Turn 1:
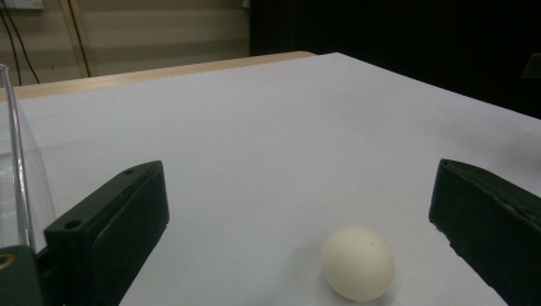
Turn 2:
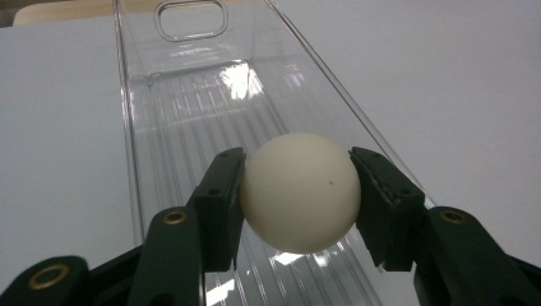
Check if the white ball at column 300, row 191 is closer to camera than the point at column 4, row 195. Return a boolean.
true

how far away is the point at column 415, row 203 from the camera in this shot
~68 millimetres

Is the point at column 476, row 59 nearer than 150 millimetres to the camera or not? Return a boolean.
false

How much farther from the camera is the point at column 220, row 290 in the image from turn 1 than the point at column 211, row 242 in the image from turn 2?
83 millimetres

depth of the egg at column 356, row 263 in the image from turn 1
~142 millimetres

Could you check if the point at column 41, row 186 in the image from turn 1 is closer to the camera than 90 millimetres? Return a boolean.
false

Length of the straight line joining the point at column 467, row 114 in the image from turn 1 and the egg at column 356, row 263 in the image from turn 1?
~390 millimetres

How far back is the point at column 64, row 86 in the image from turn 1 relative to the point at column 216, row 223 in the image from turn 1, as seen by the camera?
~198 millimetres

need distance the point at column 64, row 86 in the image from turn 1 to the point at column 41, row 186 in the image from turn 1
~260 millimetres

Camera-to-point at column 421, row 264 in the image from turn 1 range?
~186 millimetres

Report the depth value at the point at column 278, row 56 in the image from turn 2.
~272 millimetres

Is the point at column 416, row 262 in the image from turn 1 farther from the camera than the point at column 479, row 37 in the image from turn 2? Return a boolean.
false

